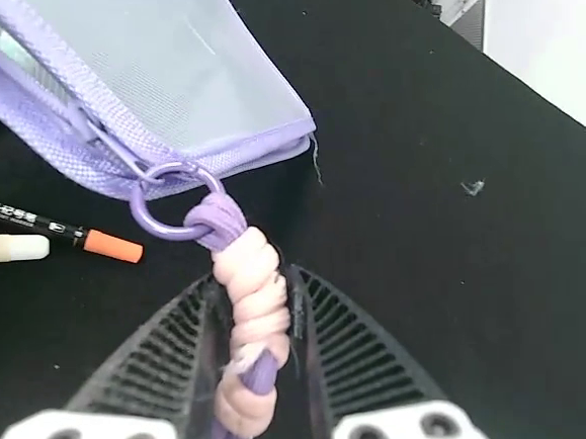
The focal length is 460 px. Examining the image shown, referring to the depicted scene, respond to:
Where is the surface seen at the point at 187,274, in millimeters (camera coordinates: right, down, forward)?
(-55, 29, 240)

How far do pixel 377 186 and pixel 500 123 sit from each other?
0.156m

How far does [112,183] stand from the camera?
137 millimetres

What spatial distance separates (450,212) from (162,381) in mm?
282

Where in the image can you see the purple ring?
(172, 199)

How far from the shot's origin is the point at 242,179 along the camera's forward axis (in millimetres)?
275

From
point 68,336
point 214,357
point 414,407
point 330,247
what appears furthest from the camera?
point 330,247

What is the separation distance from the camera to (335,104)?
1.081 feet

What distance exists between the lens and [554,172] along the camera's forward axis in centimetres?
39.5

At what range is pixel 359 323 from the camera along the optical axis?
0.104m

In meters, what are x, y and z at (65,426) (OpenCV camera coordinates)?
(-0.036, 0.033, 0.073)

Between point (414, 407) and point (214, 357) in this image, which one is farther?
point (214, 357)

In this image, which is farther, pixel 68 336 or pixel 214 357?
pixel 68 336

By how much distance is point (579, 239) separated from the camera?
37.4 cm

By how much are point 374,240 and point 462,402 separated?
0.108 m

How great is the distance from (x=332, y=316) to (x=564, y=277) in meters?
0.313

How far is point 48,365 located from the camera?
20.2 centimetres

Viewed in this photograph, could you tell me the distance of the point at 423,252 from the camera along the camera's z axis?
30.7cm
